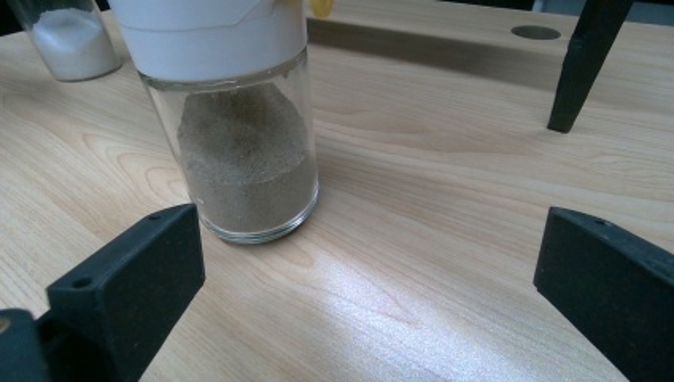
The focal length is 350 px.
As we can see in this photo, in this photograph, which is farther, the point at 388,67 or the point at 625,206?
the point at 388,67

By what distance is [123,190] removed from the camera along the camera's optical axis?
0.187 meters

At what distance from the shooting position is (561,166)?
20.0 cm

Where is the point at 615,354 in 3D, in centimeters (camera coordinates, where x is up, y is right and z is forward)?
(-3.3, 5.7, 7.0)

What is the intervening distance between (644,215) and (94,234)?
0.878 ft

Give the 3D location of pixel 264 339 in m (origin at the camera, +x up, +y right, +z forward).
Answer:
(-0.054, -0.026, 0.125)

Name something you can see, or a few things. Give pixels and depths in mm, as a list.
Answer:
- metal-lidded jar (69, 38): 280 mm

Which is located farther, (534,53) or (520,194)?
(534,53)

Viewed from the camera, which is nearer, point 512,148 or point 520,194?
point 520,194

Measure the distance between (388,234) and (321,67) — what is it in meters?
0.198

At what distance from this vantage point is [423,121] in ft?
0.776

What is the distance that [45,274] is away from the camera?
147mm

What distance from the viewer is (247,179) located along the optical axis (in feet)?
0.432

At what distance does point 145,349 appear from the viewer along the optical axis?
65mm

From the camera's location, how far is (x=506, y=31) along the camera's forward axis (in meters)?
0.380

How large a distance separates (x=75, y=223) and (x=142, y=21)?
122 millimetres

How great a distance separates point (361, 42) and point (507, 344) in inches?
12.30

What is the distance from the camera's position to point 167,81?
10.6cm
